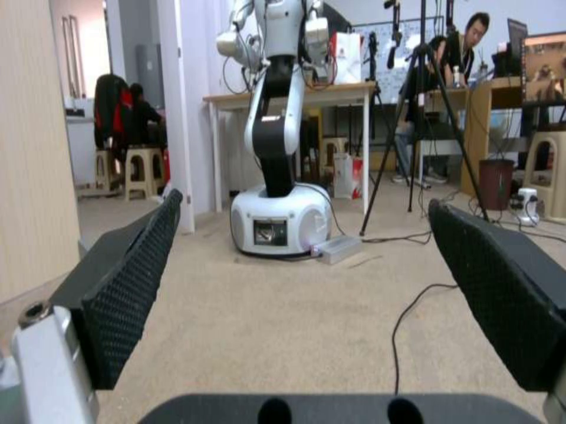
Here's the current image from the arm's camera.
Which is further off, the spot at (73,22) or the spot at (124,199)?
the spot at (73,22)
Is the spot at (134,169) less than 5 m from the camera? (Y/N)
Y
Give me the direct distance from the spot at (194,77) to the spot at (73,22). (in meters)
3.30 m
Along the viewing direction, how far away is the spot at (424,276), in meters?
1.11 m
Need depth of the spot at (204,50) from the camera. (in meters)
2.06 m
Which is closer to the camera if you compare the spot at (194,77) and the spot at (146,88)?
the spot at (194,77)
